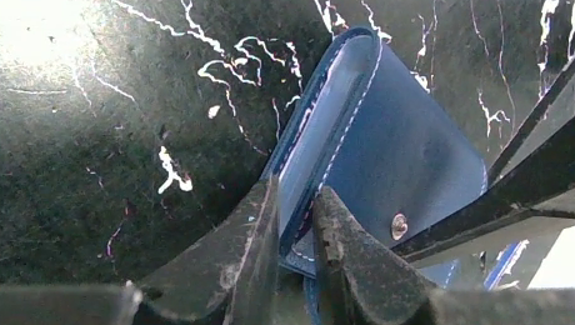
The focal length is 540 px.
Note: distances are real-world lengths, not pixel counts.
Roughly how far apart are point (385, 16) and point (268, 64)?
5.5 centimetres

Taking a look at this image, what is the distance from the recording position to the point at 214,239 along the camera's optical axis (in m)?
0.10

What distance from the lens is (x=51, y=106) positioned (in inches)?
4.55

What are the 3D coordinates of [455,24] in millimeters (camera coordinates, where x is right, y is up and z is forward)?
(69, 56, 216)

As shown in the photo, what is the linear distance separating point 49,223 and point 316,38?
0.09 m

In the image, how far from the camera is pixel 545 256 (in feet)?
1.25

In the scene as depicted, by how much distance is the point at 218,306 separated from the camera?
67mm

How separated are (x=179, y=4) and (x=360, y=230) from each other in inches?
2.71

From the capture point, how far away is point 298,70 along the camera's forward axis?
6.39 inches

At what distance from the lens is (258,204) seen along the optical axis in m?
0.13

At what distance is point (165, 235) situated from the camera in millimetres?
147

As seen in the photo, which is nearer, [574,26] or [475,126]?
[475,126]

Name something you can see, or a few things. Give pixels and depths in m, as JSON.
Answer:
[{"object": "tiny metal stud", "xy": [396, 224], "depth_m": 0.194}]

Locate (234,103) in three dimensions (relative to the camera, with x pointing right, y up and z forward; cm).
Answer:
(-1.4, 1.6, 14.9)

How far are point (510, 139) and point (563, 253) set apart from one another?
17.1 cm

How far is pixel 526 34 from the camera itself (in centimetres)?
26.3

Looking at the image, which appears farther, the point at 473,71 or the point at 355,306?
the point at 473,71
